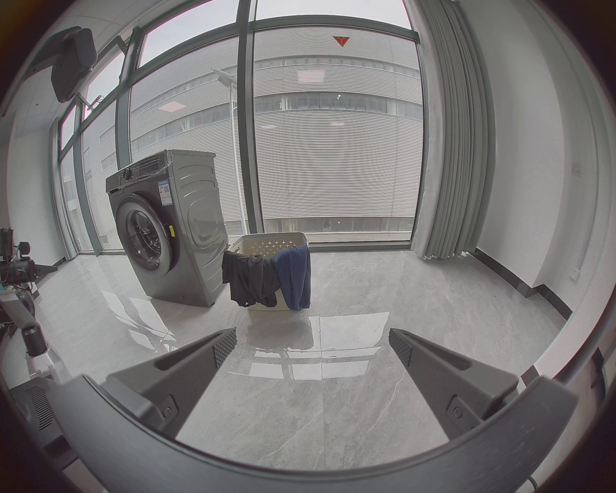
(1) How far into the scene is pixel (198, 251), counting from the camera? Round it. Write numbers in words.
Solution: thirty inches
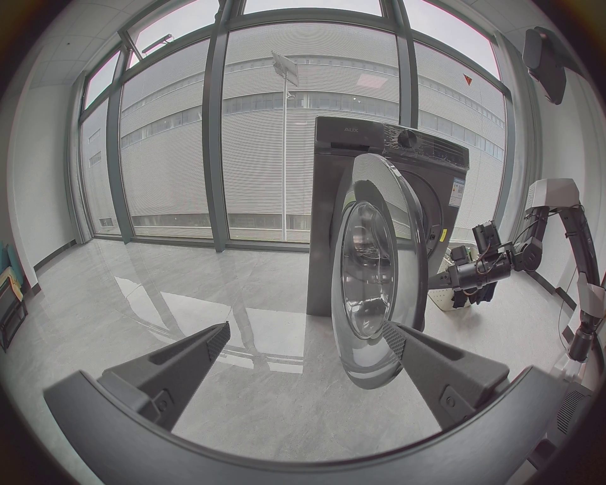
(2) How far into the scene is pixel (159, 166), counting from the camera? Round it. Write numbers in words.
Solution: forty-six inches
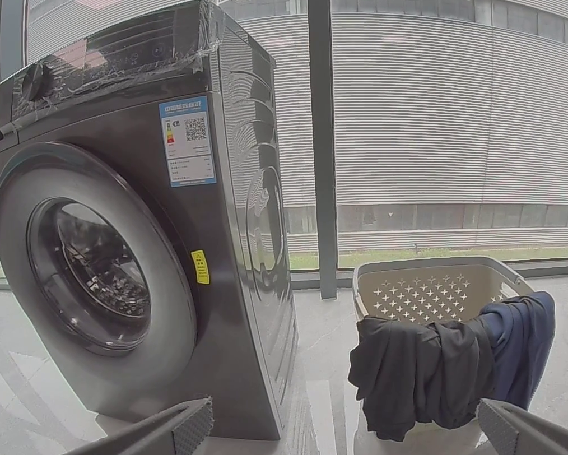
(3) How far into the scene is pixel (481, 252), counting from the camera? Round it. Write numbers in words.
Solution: forty-five inches
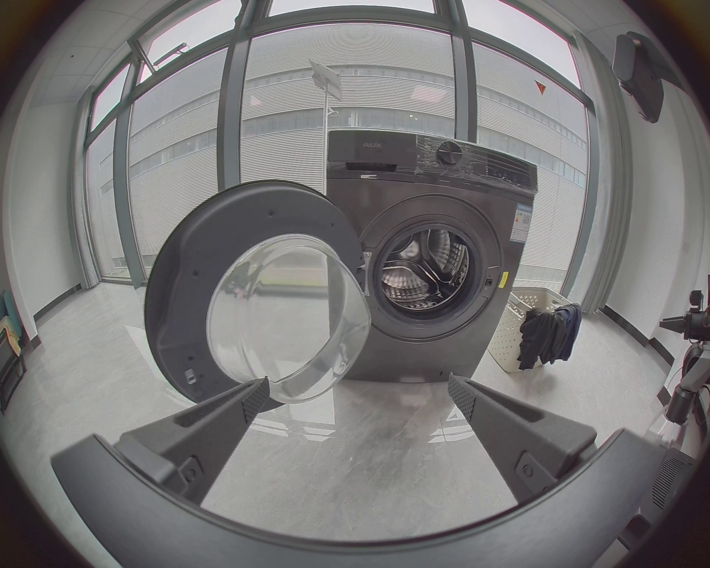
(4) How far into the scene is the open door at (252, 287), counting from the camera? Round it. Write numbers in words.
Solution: ten inches
